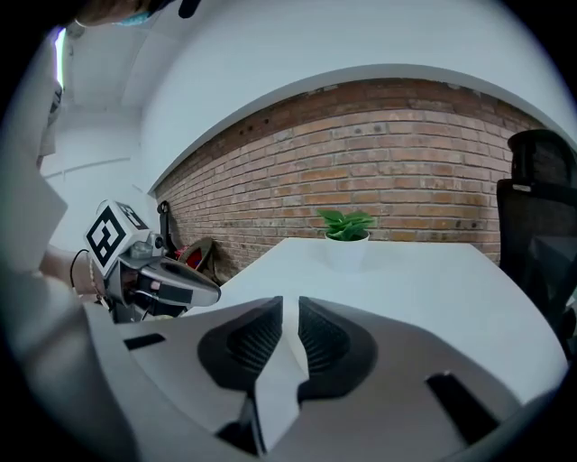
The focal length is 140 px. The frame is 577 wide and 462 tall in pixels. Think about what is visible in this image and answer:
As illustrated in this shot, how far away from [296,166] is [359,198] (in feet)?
1.14

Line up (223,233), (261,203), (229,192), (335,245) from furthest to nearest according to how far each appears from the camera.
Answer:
(223,233)
(229,192)
(261,203)
(335,245)

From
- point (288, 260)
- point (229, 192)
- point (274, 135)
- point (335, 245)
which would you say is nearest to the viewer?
point (335, 245)

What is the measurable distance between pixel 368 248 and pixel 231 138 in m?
1.01

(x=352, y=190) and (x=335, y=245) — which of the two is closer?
(x=335, y=245)

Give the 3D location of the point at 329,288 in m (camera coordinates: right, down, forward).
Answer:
(0.086, 0.131, 0.292)

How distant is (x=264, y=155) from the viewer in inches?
27.87

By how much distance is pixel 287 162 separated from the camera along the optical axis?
669 mm

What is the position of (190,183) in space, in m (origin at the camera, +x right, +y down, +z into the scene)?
(-0.990, -0.463, 1.120)

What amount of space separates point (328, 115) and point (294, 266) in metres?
0.67

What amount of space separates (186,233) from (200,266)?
94.0 centimetres

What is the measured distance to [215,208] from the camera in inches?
41.18

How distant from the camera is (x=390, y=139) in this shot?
1.425ft

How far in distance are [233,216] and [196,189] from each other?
564mm

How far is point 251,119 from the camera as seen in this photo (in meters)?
0.67

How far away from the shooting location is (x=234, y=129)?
0.73 meters

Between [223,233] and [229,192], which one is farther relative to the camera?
[223,233]

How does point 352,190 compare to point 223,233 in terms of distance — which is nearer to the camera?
point 352,190

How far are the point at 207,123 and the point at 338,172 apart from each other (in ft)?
2.76

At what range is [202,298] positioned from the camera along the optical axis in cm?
13.7

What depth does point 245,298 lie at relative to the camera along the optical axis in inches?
11.48

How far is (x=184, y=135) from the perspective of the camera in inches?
30.09

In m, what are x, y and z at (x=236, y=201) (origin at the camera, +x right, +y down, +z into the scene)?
(-0.386, -0.205, 0.907)
